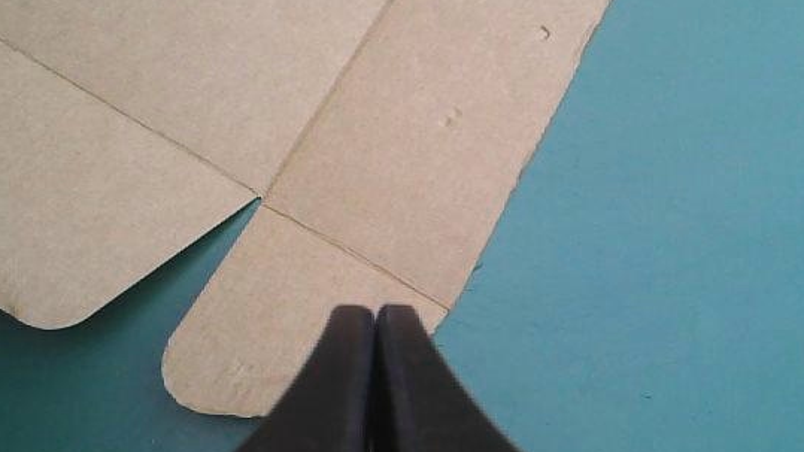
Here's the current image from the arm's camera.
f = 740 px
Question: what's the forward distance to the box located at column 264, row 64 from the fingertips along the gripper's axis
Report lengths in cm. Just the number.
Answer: 23.6

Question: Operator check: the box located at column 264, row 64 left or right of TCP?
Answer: left

